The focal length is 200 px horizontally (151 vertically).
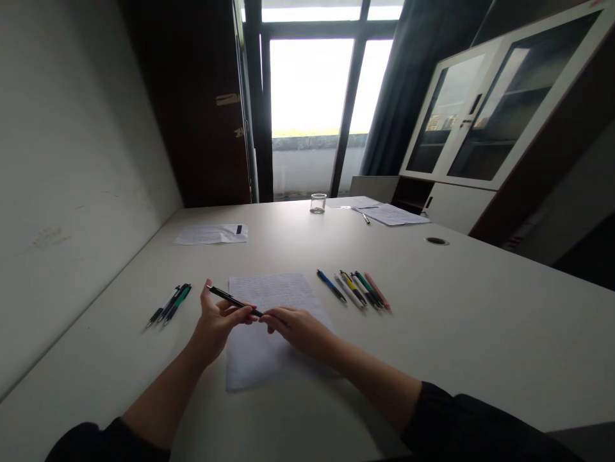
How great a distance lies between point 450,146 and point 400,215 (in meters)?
1.128

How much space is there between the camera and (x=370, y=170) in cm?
229.9

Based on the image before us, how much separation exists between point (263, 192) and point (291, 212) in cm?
118.5

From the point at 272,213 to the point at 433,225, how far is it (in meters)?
0.704

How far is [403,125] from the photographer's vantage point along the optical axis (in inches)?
79.11

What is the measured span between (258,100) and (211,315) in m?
2.073

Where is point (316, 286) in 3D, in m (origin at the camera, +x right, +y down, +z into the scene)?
(0.018, 0.185, 0.526)

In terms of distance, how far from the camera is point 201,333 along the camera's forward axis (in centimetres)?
28.1

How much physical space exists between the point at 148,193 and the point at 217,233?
373mm

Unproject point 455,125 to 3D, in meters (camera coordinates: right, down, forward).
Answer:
(0.949, -0.933, 1.603)

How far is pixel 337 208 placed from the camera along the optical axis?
44.81 inches

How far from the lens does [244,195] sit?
4.498ft

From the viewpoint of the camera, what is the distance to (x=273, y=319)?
1.143 ft

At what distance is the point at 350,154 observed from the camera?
2450 mm

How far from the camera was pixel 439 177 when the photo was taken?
1854mm

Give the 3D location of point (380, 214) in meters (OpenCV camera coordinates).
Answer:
(0.323, -0.099, 1.039)

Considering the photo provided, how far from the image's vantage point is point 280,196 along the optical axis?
3394 millimetres

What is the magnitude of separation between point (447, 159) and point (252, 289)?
1.949m
